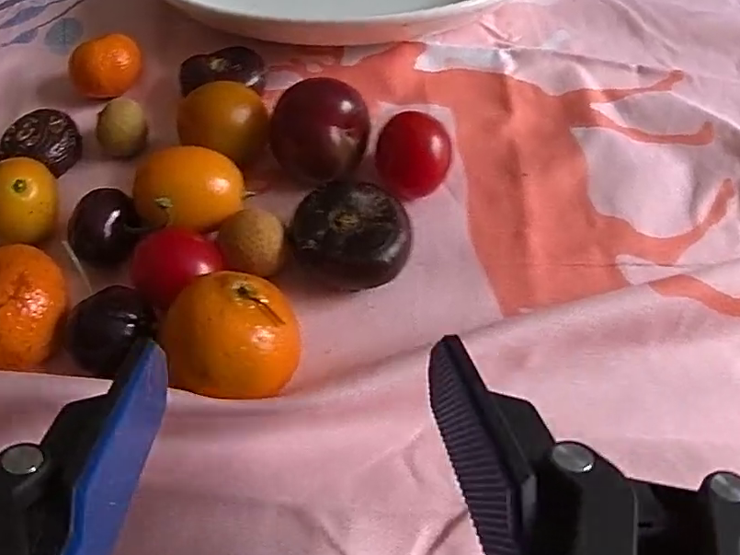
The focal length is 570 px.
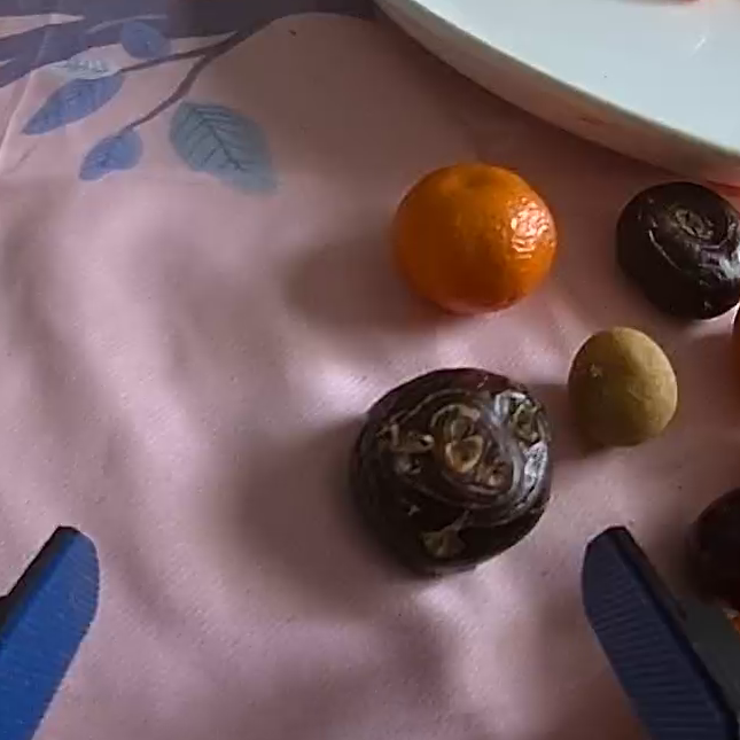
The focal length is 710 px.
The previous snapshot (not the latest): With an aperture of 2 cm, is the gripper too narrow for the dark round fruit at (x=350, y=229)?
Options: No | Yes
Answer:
Yes
